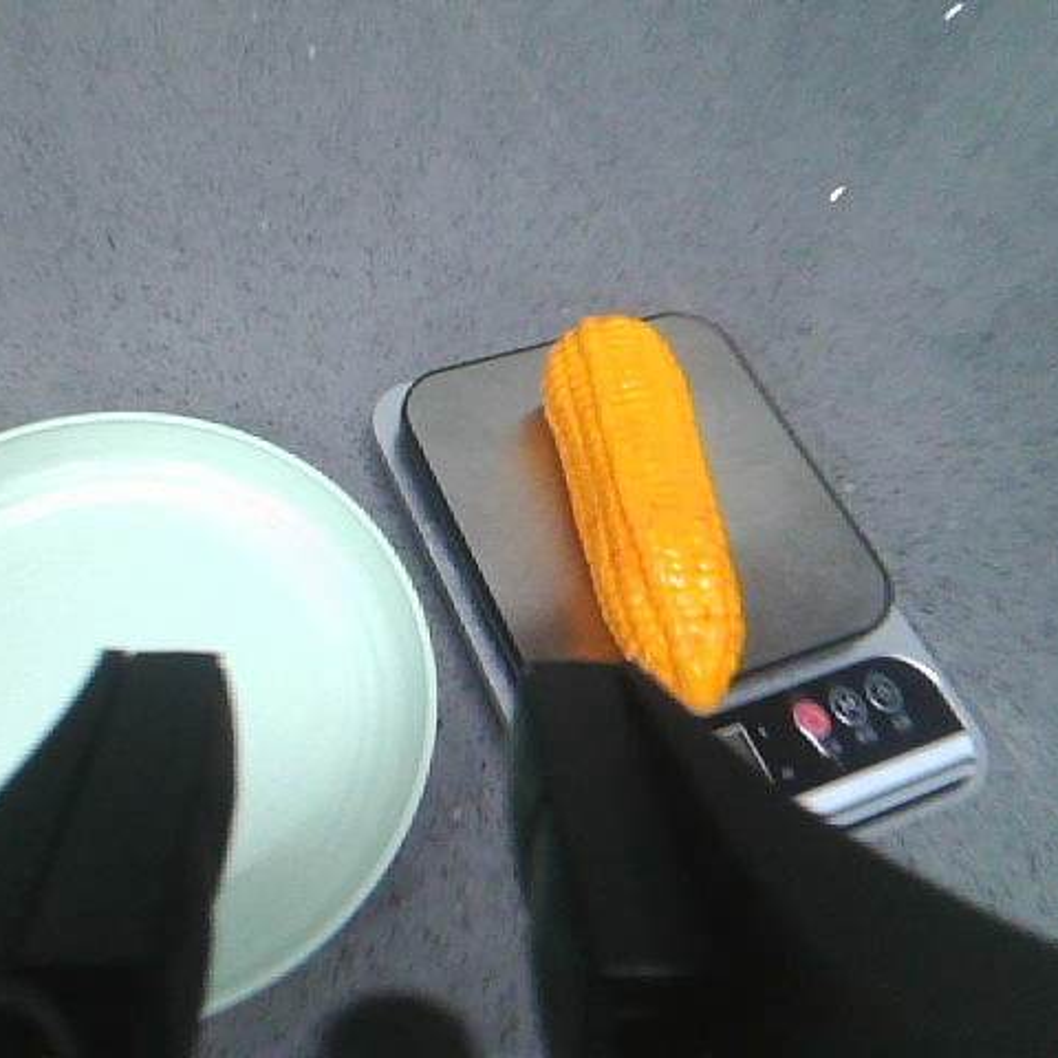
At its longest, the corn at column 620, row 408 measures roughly 129 millimetres.
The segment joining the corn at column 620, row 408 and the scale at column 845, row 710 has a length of 123 millimetres.
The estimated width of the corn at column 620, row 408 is 44 millimetres.
